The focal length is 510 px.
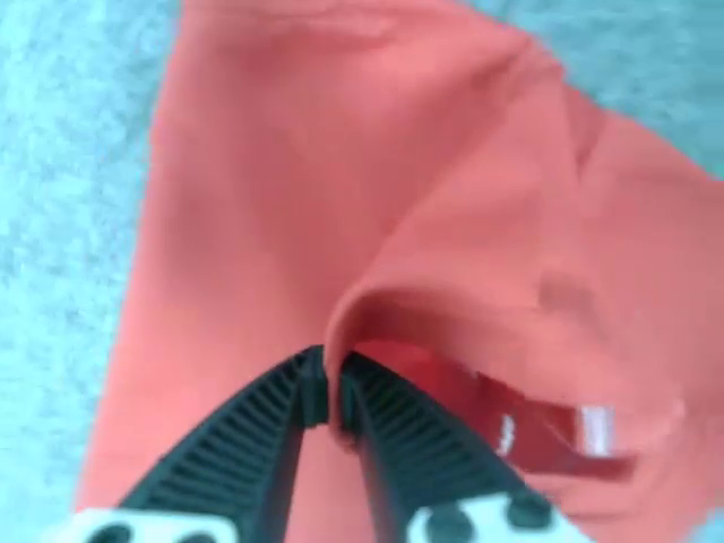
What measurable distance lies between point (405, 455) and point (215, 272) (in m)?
0.096

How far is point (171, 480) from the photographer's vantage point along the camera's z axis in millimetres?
85

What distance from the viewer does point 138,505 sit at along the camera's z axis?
0.080 metres

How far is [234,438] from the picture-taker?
9.5 centimetres

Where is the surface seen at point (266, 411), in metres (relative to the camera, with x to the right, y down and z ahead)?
(-0.017, 0.029, 0.103)

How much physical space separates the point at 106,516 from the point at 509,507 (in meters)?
0.059

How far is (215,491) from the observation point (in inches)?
3.25

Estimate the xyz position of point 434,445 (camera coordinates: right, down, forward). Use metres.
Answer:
(0.015, 0.032, 0.094)

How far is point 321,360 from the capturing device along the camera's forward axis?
12.6 centimetres

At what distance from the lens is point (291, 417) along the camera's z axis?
10.5 cm

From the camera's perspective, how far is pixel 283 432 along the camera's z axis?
0.098 metres

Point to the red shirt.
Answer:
[338,180]

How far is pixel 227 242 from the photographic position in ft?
0.532

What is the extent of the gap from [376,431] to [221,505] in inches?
1.22
